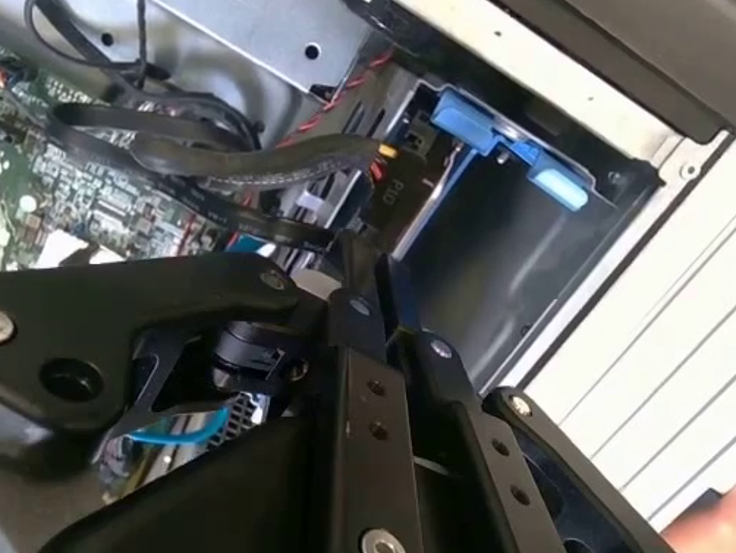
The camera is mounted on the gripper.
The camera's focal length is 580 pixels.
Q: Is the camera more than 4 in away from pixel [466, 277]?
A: Yes.
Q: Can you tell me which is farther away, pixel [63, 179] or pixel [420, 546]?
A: Pixel [63, 179].
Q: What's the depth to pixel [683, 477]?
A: Roughly 16.6 in.
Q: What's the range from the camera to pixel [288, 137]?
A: Roughly 11.8 in.
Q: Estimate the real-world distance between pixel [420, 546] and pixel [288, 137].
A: Roughly 10.1 in.
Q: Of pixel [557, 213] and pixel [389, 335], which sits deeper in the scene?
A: Pixel [557, 213].
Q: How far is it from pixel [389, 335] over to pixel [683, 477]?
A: Roughly 15.4 in.
